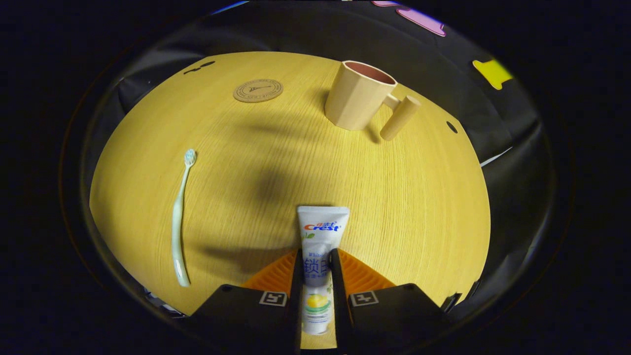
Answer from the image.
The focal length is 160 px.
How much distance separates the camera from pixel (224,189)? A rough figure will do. The camera is 16 cm from pixel (224,189).
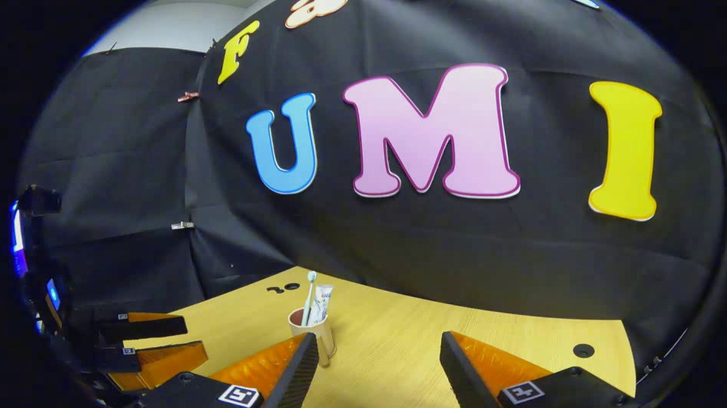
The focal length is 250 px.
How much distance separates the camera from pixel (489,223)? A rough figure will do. The camera is 44 cm from pixel (489,223).
